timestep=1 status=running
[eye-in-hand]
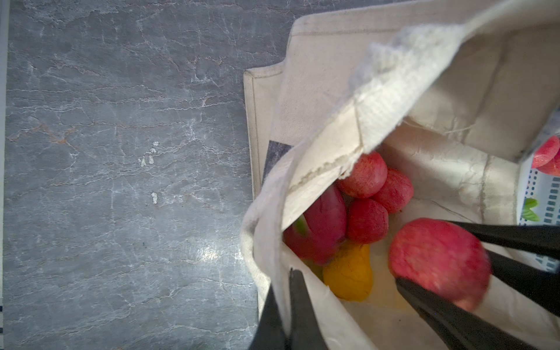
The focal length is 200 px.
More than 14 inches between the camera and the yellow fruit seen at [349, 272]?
no
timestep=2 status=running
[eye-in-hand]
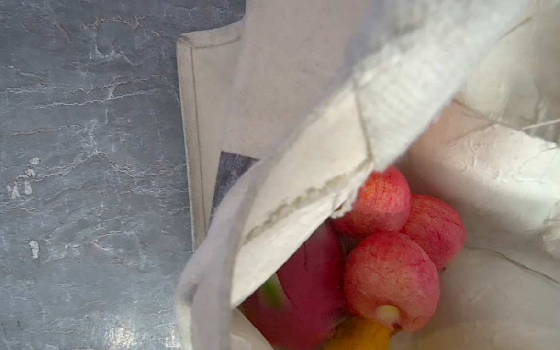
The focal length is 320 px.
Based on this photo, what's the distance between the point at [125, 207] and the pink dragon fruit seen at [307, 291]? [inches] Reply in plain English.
Just about 6.5 inches.
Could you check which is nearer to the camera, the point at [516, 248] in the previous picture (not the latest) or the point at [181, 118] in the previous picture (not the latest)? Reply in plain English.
Closer: the point at [516, 248] in the previous picture (not the latest)
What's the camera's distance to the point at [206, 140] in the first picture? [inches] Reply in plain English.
10.7 inches, roughly.
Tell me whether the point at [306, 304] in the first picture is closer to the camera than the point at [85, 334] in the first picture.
yes
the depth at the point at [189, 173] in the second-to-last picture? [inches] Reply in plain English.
10.7 inches or so.
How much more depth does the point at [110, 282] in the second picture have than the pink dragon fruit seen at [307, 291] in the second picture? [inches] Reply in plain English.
Approximately 1.6 inches.
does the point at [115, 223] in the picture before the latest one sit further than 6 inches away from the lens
yes
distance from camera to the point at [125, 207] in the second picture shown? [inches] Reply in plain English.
Around 10.3 inches.
